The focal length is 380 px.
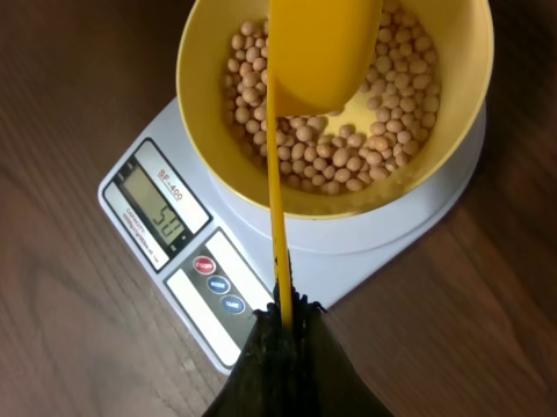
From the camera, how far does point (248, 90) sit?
173mm

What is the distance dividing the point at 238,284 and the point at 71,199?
149 mm

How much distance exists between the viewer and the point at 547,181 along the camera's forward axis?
0.192 m

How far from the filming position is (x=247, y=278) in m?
0.214

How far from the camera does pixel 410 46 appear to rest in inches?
6.37

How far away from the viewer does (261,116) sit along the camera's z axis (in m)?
0.174

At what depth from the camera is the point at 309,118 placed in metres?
0.175

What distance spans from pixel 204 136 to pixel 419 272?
0.137 meters

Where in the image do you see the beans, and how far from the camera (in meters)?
(376, 138), 0.168 meters

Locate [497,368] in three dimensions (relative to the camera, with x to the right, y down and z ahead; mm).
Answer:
(116, 85, 198)

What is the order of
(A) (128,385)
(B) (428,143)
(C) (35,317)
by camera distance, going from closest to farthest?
(B) (428,143)
(A) (128,385)
(C) (35,317)

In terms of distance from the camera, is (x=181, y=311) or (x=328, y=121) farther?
(x=181, y=311)

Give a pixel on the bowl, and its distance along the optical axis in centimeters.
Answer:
[201,80], 16.5 centimeters

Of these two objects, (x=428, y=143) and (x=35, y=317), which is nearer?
(x=428, y=143)

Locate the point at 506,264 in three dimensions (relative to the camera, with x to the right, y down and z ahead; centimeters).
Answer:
(12.0, 3.0, 19.7)

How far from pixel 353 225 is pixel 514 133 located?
4.00 inches

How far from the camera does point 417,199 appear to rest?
6.82 inches

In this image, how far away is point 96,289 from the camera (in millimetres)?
267

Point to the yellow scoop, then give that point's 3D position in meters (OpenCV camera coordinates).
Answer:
(319,52), at (0.014, -0.051, 0.123)

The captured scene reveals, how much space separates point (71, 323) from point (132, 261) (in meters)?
0.071
